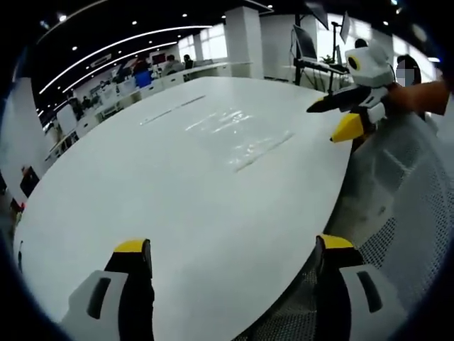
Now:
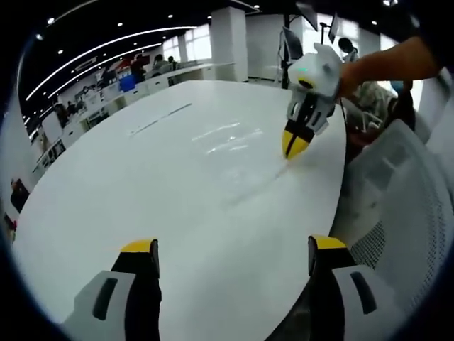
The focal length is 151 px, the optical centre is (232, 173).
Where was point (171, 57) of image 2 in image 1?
[187, 56]
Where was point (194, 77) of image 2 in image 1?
[210, 74]
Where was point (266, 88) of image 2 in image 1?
[280, 84]
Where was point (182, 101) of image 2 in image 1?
[195, 95]
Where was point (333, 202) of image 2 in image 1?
[336, 193]
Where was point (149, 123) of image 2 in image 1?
[161, 114]
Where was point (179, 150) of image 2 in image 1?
[187, 138]
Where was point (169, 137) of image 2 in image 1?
[179, 127]
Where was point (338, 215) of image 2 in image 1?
[340, 207]
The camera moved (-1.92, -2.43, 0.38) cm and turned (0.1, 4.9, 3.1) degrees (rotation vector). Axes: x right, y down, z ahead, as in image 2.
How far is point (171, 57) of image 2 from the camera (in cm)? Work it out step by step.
Same point in image 1: (187, 56)
Lens distortion: too large to triangulate
Depth ≈ 260.8 cm
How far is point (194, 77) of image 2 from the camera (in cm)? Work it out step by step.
Same point in image 1: (210, 74)
Lens distortion: too large to triangulate
Depth ≈ 233.0 cm
